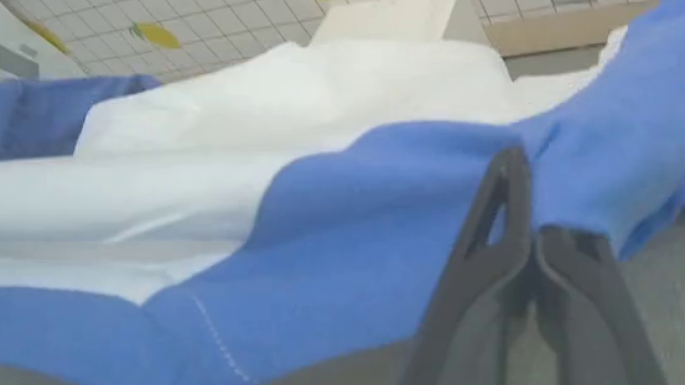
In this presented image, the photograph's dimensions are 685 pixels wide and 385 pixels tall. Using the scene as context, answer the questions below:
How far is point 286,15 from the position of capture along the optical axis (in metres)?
0.959

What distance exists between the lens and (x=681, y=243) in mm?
187

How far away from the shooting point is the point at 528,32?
31.95 inches

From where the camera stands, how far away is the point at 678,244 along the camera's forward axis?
0.187m

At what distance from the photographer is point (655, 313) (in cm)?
17.7

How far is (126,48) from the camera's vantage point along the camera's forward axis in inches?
46.10
